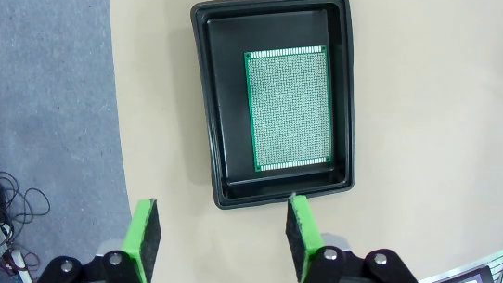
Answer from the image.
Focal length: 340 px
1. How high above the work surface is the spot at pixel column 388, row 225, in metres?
It's 0.000 metres up.
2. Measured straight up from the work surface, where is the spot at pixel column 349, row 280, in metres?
Its height is 0.234 metres.
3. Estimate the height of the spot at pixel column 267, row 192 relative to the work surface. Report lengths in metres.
It's 0.021 metres up.
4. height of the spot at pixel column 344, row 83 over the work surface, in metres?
Its height is 0.026 metres.
